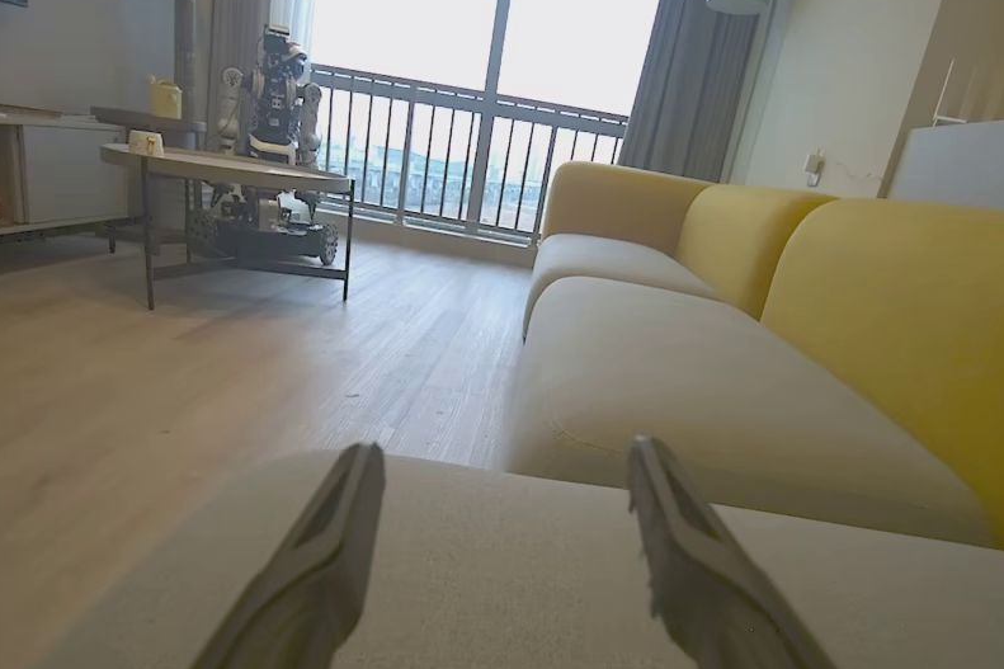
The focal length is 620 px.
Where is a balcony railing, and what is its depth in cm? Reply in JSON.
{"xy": [453, 151], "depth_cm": 358.1}
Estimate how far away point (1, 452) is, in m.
1.084
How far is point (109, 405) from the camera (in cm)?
130.0
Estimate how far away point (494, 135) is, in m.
3.542
